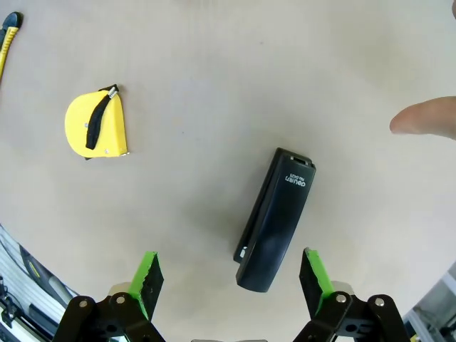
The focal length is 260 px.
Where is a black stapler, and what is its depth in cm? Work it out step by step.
Location: (266, 236)
Edges: (245, 288), (299, 155)
Size in pixels = sqrt((299 - 245)**2 + (288 - 155)**2) = 144 px
Real size ~ 11.6 cm
Depth = focal length * real size / size in pixels = 260 * 11.6 / 144 = 20.9 cm
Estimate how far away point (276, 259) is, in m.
0.20
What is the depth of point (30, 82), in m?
0.21
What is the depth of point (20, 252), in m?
0.47
